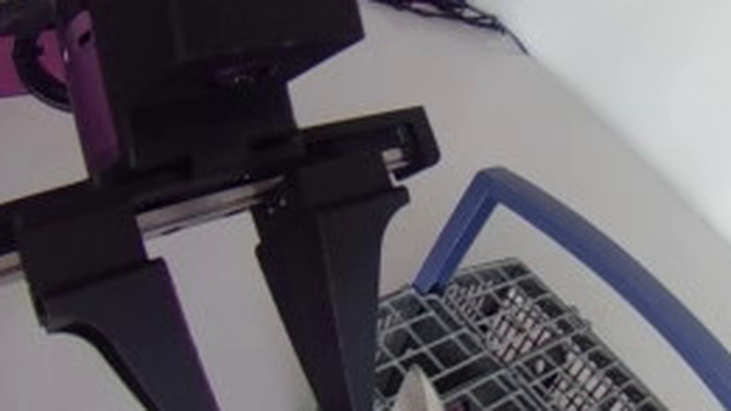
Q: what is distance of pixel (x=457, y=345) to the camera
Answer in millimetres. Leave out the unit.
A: 326
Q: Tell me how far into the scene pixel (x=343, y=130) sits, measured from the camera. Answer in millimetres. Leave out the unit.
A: 192
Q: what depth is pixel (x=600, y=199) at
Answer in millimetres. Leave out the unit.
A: 729
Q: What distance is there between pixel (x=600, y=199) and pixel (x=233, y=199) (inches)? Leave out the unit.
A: 25.2
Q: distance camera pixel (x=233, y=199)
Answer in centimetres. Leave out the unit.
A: 17.1
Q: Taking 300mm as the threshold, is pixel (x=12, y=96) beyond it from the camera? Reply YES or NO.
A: YES
